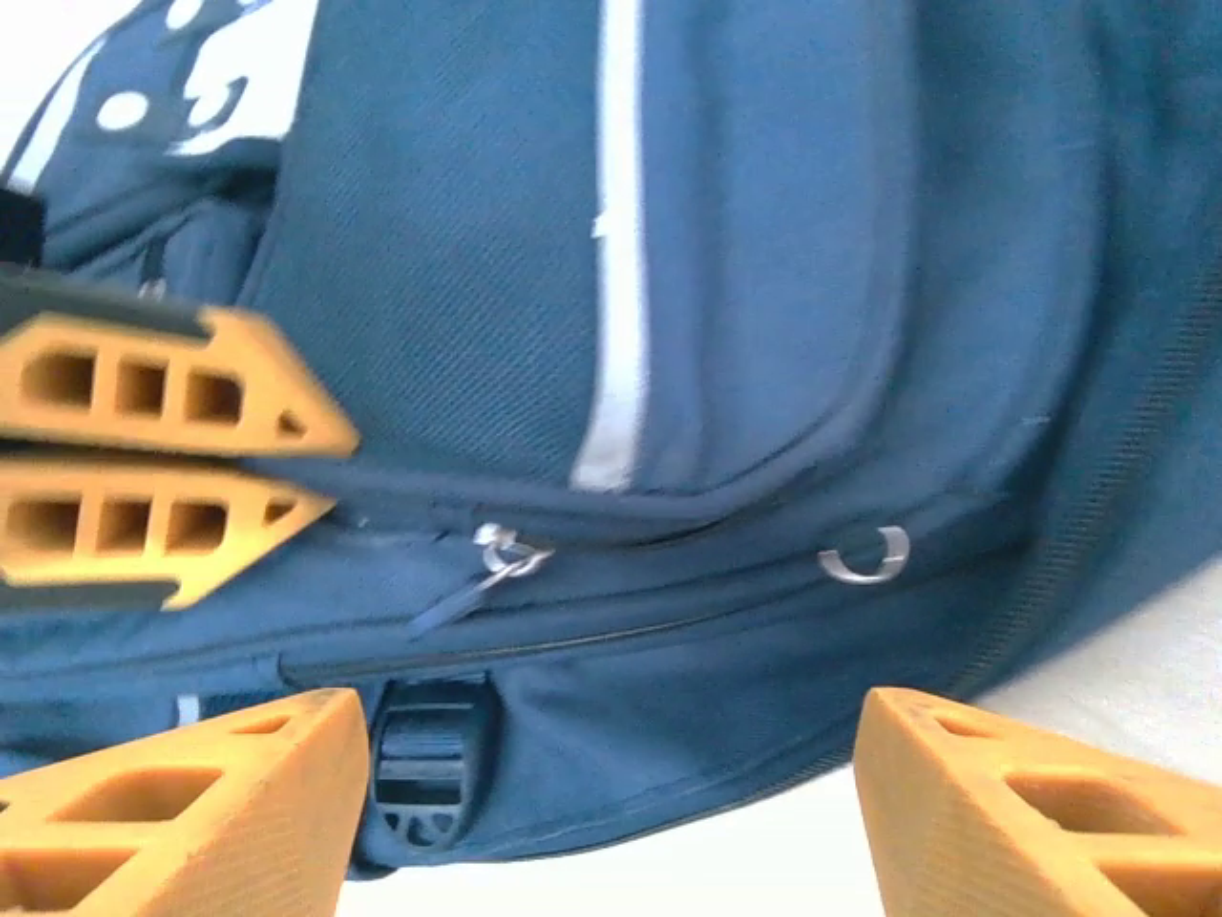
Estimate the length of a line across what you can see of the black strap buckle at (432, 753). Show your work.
True size ≈ 4.0 cm
Endpoints: (428, 851), (436, 683)
Size in pixels = √((436 - 428)² + (851 - 683)²) = 168 px
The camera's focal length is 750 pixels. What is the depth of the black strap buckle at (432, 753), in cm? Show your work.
Distance from the camera = focal length × true size / size in pixels = 750 × 4.0 / 168 = 17.9 cm
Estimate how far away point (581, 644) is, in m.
0.171
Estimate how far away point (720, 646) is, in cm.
16.7
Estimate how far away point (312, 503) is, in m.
0.158
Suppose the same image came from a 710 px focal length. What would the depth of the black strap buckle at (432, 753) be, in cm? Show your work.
Distance from the camera = focal length × true size / size in pixels = 710 × 4.0 / 168 = 16.9 cm
